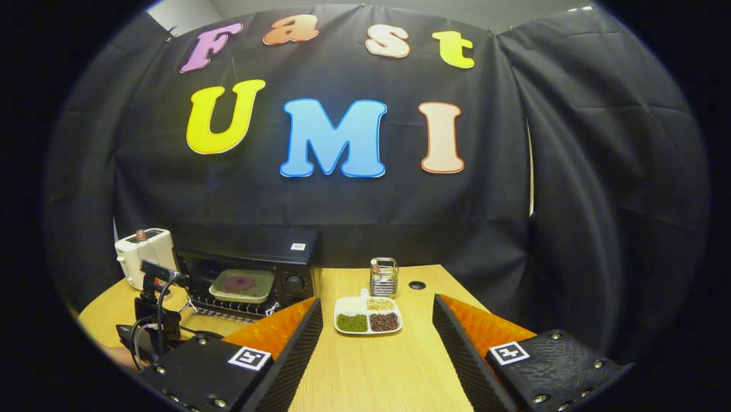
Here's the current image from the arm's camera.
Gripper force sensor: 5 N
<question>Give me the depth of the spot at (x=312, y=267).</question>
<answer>The camera is 43.6 cm from the spot at (x=312, y=267).</answer>
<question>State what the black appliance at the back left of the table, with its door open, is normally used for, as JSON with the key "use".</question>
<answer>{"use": "baking or heating food"}</answer>
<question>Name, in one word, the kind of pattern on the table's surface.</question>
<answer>Woodgrain</answer>
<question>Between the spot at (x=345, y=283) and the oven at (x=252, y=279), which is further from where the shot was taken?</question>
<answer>Farther: the spot at (x=345, y=283)</answer>
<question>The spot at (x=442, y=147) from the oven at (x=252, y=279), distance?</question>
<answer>Best guess: 73.2 cm.</answer>
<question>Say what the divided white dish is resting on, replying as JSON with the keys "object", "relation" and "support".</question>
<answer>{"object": "divided white dish", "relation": "on", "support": "wooden table"}</answer>
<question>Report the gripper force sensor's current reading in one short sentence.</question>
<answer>The gripper force sensor reads 5 N.</answer>
